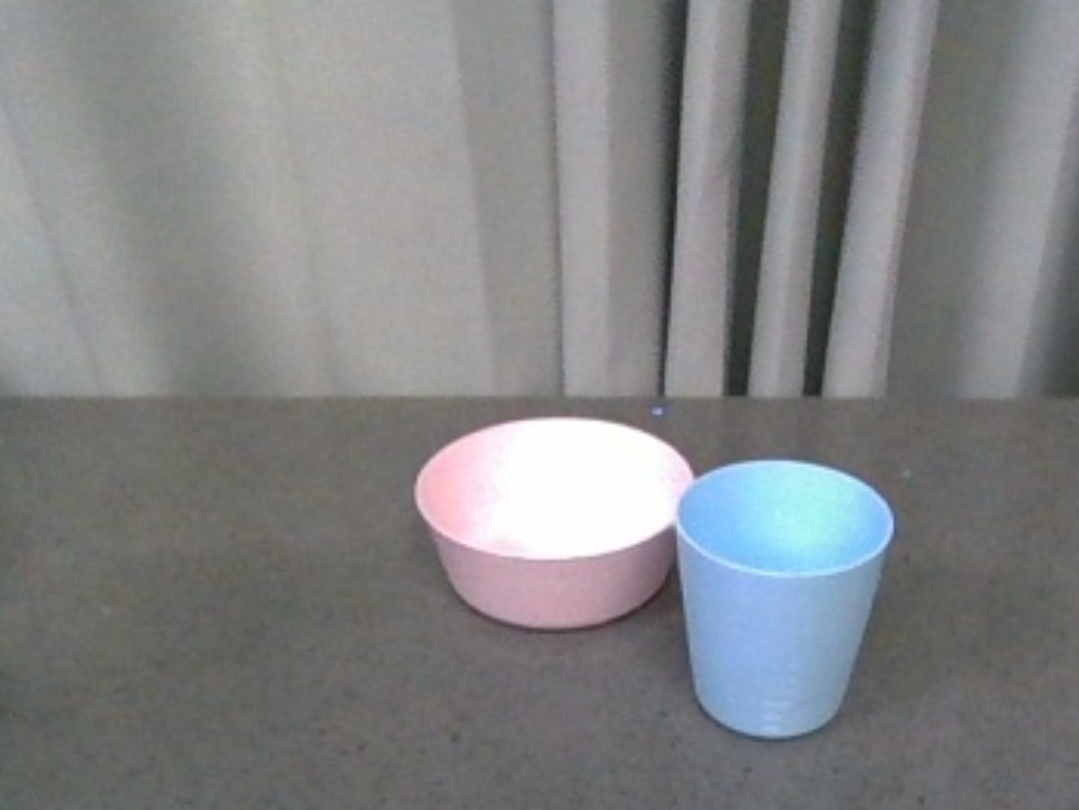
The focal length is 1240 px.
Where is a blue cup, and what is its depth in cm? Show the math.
Position in the image: (786, 539)
Edges: (785, 462), (785, 737)
Span in the image = 737 - 462 = 275 px
Real span ~ 10.4 cm
Distance = focal length * real span / span in the image = 1240 * 10.4 / 275 = 46.9 cm
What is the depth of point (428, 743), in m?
0.464
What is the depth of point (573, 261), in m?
0.662
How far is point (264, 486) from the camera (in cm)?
63.5
